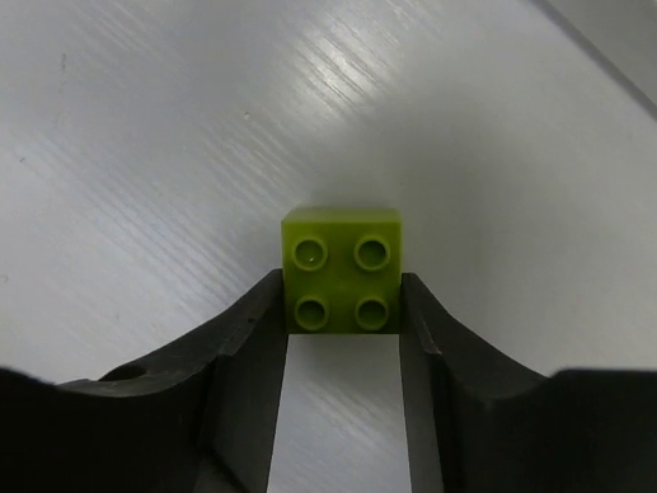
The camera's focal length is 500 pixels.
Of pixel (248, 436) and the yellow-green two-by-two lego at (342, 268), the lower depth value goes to pixel (248, 436).
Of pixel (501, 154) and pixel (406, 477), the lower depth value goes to pixel (501, 154).
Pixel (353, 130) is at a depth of 14.4 cm.
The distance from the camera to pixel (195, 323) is 16.2 cm.
